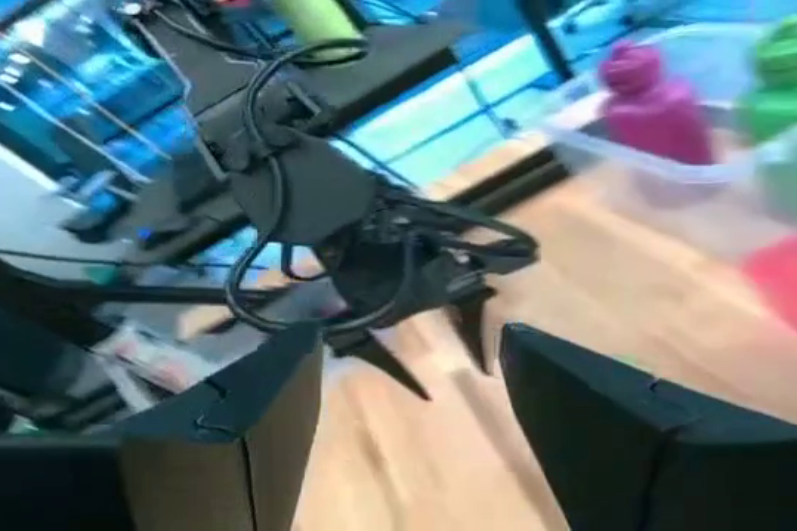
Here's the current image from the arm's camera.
What's the approach-axis offset to the green bottle located at (784, 102) from the fingertips?
Approximately 247 millimetres.

Horizontal alignment with the green bottle located at (784, 102) requires moving which way, left or right?
Right.

For alignment with the green bottle located at (784, 102), how much vertical motion in the tool frame does the gripper need?
44 millimetres up.

